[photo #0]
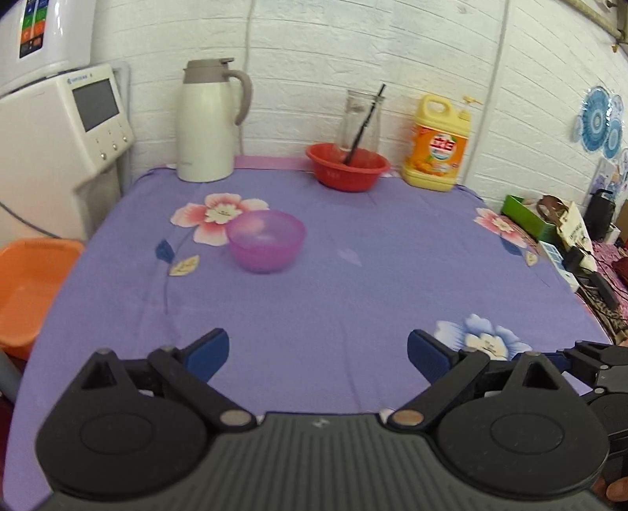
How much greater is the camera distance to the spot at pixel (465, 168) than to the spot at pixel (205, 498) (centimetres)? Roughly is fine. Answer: Just about 74 cm.
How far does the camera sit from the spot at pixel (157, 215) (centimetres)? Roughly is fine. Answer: Depth: 44 cm.
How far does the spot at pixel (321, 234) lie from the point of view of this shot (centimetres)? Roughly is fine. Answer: Around 44 cm.
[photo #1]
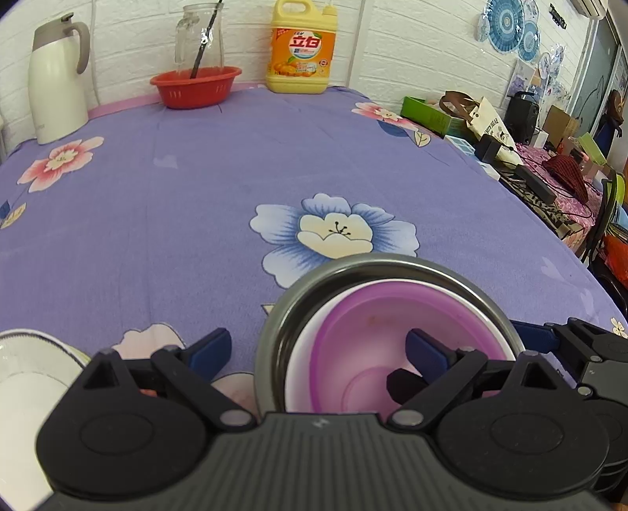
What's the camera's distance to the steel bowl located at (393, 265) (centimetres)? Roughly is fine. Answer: Somewhere near 15 cm.
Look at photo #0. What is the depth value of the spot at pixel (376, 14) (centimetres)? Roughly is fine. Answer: It's about 50 cm away.
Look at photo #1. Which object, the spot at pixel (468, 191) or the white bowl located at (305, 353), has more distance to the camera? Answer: It would be the spot at pixel (468, 191).
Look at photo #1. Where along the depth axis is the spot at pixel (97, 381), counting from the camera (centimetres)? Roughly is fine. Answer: 7 cm.
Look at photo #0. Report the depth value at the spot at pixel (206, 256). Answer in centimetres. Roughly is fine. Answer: 37 cm.
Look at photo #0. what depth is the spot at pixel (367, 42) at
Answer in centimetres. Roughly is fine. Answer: 54 cm from the camera.
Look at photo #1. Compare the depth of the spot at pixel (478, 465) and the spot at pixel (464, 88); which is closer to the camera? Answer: Pretty sure it's the spot at pixel (478, 465).
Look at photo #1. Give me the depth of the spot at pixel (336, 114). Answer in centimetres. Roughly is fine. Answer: It's 48 cm away.
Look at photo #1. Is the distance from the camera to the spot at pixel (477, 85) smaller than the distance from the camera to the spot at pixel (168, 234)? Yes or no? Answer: no
